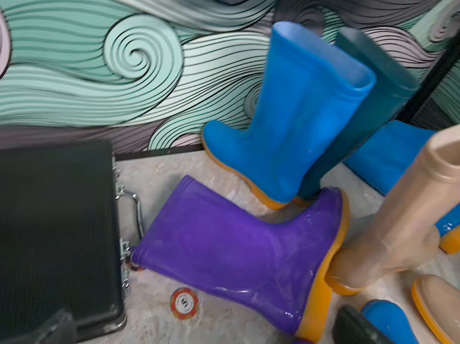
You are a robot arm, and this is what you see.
Query: how far to the orange-soled blue boot at (319, 82) from gripper tips in each direction
[1] right 141 mm; up 24 mm; forward 274 mm
[2] left 141 mm; down 24 mm; forward 274 mm
[3] right 141 mm; down 24 mm; forward 274 mm
[4] left 141 mm; up 24 mm; forward 274 mm
Result: [1]
Query: Suppose you drive the end effector forward by 100 mm. Would you still come up short of the purple rain boot at (256, 263)?
[1] No
[2] Yes
Result: [2]
Query: How far past the fingertips, in the pointing direction, is the black case at (32, 258)?
[1] 318 mm
[2] 111 mm
[3] 539 mm
[4] 187 mm
Result: [4]
